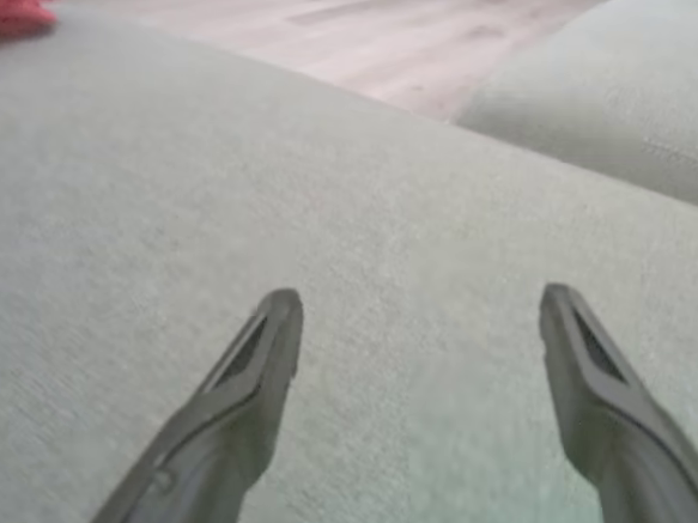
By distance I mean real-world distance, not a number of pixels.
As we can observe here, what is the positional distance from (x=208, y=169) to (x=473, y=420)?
0.164 m

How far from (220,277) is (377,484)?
3.62 inches

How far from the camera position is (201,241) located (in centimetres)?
21.9

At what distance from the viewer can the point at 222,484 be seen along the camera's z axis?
7.6 cm

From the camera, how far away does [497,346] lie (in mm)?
183

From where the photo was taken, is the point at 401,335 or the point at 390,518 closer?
the point at 390,518

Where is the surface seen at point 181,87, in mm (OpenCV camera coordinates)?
(-95, -99, 347)

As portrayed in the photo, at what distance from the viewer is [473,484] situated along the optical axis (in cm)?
14.5

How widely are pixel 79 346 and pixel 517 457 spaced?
0.127m

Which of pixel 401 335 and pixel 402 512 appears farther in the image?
pixel 401 335

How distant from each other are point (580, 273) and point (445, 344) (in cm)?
7.2

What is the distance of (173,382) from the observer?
0.551ft

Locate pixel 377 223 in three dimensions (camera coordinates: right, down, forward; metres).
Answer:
(0.012, -0.016, 0.238)

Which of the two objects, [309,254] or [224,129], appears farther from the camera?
[224,129]

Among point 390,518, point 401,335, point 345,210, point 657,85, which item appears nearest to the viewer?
point 390,518

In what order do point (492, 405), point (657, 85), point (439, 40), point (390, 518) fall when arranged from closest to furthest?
point (390, 518)
point (492, 405)
point (657, 85)
point (439, 40)

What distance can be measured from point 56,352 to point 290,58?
1.491 meters

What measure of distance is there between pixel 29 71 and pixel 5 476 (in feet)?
0.899

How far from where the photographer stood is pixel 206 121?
0.308 metres

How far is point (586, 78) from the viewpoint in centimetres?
52.5

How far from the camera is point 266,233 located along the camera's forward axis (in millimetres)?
225

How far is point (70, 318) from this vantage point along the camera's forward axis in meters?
0.186

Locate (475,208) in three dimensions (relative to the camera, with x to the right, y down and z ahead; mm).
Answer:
(56, -23, 256)
